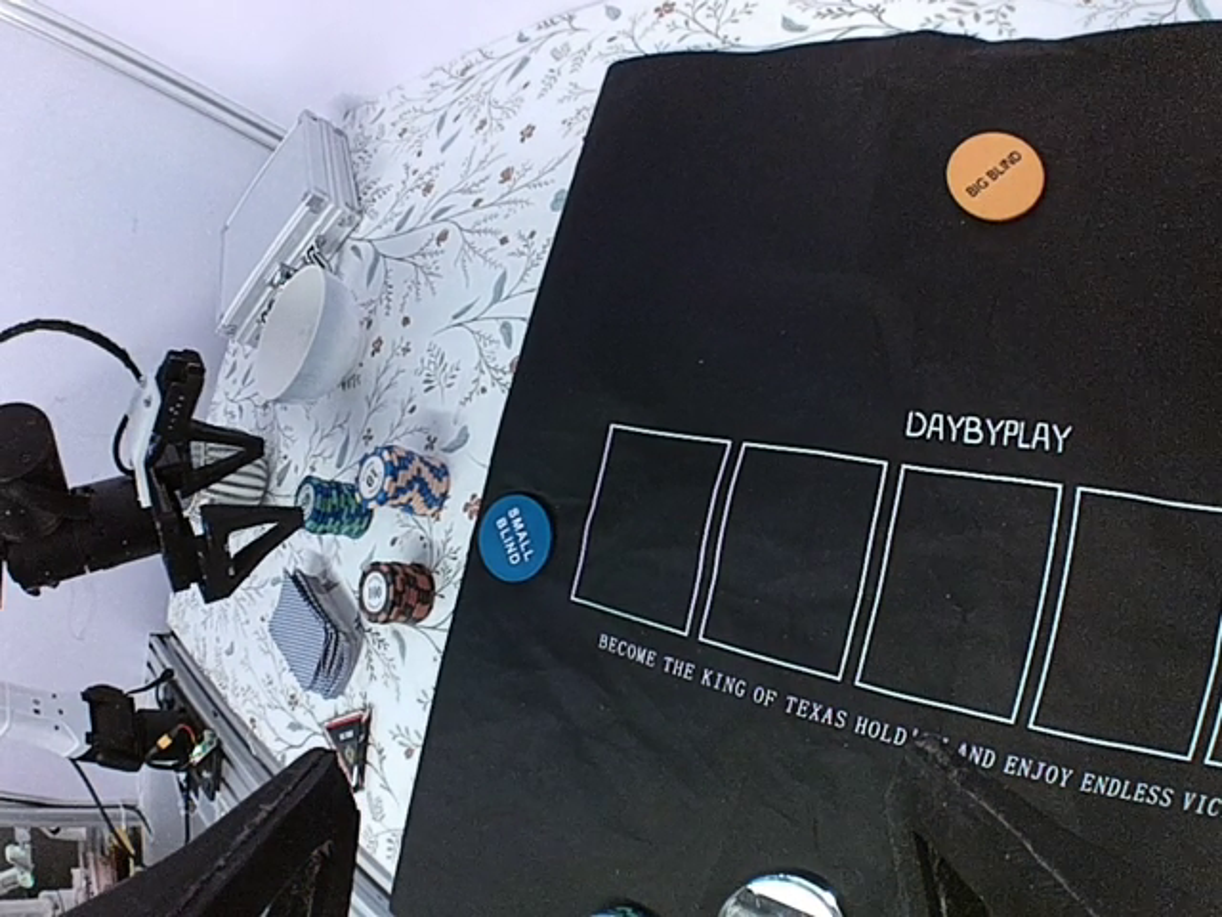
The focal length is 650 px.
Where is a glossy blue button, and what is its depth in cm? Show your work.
Location: (516, 530)
Edge pixels: (516, 493), (516, 581)
Apparent span = 581 - 493 = 88 px
Actual span ≈ 4.9 cm
Depth = focal length × actual span / apparent span = 650 × 4.9 / 88 = 36.2 cm
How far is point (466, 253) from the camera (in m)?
0.469
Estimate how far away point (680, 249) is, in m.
0.344
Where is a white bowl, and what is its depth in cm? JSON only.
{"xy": [312, 342], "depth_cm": 45.2}
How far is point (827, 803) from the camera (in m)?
0.241
